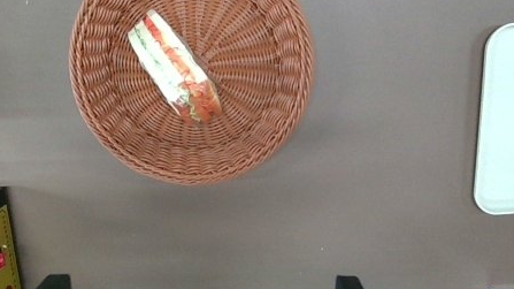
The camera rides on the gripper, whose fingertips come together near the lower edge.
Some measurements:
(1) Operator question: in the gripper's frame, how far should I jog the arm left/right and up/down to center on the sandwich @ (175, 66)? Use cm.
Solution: left by 6 cm; up by 8 cm
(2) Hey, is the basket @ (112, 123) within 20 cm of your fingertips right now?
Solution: no
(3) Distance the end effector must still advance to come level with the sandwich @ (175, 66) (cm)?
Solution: approx. 34 cm
